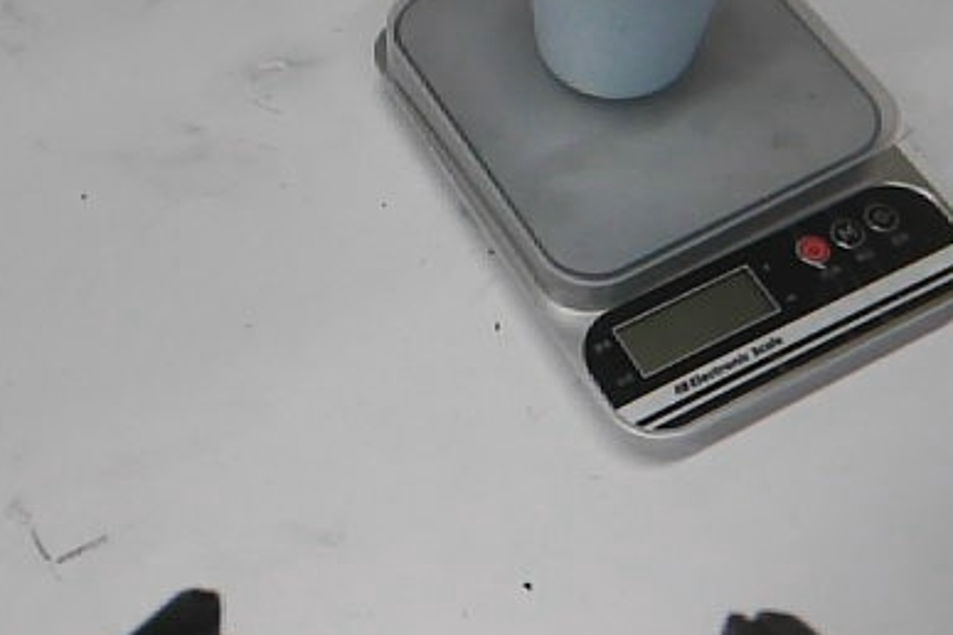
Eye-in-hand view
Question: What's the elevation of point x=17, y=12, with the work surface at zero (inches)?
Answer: Around 0.0 inches

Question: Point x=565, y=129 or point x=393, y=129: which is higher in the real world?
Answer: Point x=565, y=129

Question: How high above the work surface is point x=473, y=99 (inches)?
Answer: Around 1.5 inches

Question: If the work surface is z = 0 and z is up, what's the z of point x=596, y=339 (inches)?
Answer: Around 0.9 inches

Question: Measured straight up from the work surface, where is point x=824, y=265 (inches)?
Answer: Around 0.8 inches

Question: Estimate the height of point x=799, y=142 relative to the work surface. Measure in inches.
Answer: Around 1.4 inches

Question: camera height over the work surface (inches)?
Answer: Around 14.4 inches

